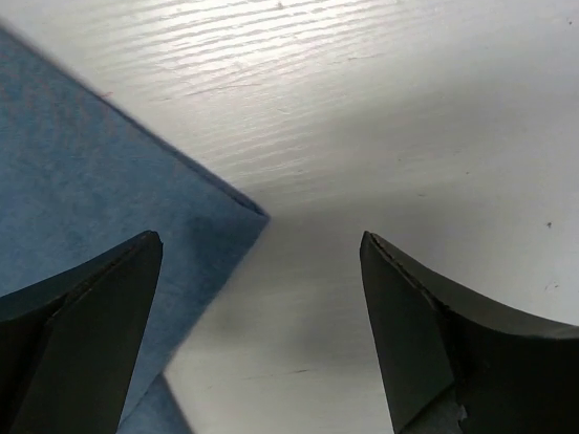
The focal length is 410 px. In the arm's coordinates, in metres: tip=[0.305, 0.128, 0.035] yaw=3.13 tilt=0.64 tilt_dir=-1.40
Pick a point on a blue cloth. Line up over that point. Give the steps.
Blue cloth: at (51, 178)
Going straight down, the gripper lands at: (269, 223)
Gap right in the picture ≈ -0.095 m
Gap up in the picture ≈ 0.017 m
Picture right, in the arm's axes = (cos(yaw), sin(yaw)) = (cos(3.13), sin(3.13)) = (-1.000, 0.012)
Picture up, in the arm's axes = (-sin(yaw), cos(yaw)) = (-0.012, -1.000)
Move = gap right * picture right + gap up * picture up = -0.095 * (-1.000, 0.012) + 0.017 * (-0.012, -1.000) = (0.095, -0.018) m
Target = tip + move = (0.305, 0.128) + (0.095, -0.018) = (0.400, 0.110) m
Distance to move = sqrt(0.095^2 + (-0.018)^2) = 0.097 m
Lined up to begin with (within 0.02 m)? 0.097 >= 0.02, so no
